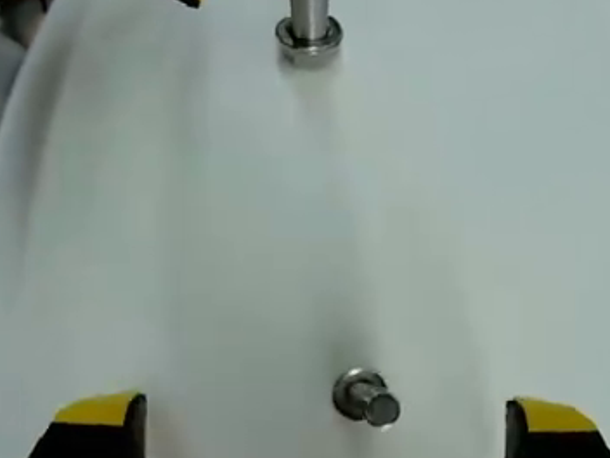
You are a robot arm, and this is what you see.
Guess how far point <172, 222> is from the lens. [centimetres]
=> That's 16.1 cm.
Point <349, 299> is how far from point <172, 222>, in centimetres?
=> Approximately 8.6 cm.
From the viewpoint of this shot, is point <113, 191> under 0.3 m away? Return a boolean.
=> True
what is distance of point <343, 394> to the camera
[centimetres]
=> Maybe 13.1 cm.
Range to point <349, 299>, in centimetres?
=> Point <349, 299> sits about 14.6 cm away.
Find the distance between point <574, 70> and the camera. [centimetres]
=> Around 19.7 cm.
